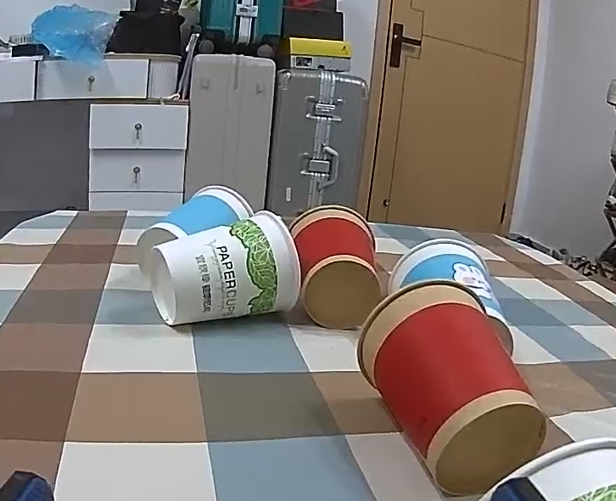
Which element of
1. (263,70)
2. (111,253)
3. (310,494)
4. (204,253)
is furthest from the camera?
(263,70)

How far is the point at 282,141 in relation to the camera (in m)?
3.341

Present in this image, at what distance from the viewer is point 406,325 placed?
0.929ft

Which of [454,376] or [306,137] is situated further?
[306,137]

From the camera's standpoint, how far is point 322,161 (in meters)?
3.428

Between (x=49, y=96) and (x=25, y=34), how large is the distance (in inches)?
18.74

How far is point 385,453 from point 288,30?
3426mm

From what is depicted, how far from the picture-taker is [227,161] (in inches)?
130.25

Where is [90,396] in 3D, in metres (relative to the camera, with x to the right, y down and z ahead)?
(-0.131, 0.085, 0.285)

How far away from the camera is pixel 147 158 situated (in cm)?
318.0

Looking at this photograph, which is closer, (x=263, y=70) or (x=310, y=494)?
(x=310, y=494)

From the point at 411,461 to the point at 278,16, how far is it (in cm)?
338.6

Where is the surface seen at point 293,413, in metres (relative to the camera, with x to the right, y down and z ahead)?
(-0.008, 0.096, 0.299)

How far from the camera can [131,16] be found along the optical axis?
2.951 m

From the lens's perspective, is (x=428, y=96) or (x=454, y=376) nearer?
(x=454, y=376)

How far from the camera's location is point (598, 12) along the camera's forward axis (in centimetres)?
300.8

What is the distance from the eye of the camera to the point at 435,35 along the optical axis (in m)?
3.474

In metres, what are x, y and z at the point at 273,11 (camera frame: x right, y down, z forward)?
(-0.200, -1.581, 3.179)

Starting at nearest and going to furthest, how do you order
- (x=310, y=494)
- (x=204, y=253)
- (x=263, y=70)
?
(x=310, y=494) → (x=204, y=253) → (x=263, y=70)

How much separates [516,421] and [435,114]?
366.5cm

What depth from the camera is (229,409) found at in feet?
0.972

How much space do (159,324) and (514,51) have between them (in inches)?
157.64

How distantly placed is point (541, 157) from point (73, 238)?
3.859 metres
